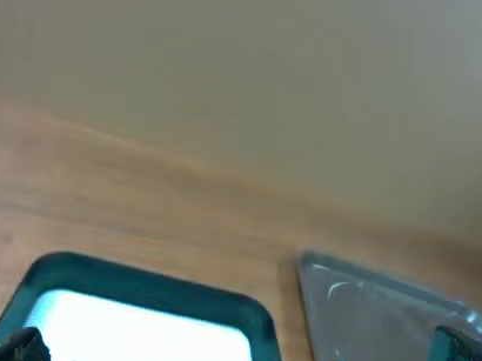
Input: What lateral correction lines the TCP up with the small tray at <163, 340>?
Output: left 0.058m
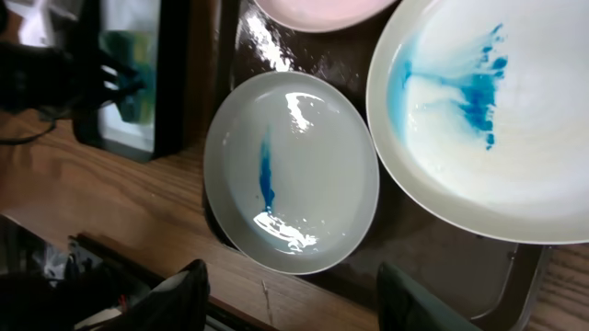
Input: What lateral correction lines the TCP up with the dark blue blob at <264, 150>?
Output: left 0.028m
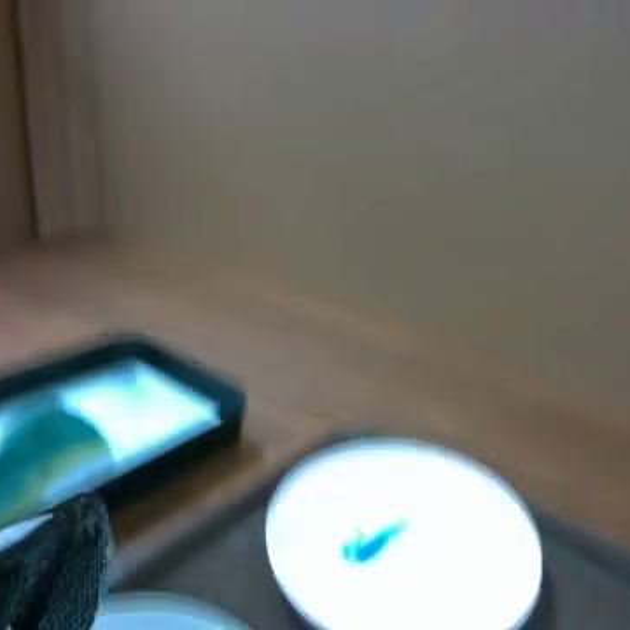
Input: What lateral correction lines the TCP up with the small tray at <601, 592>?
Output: right 0.145m
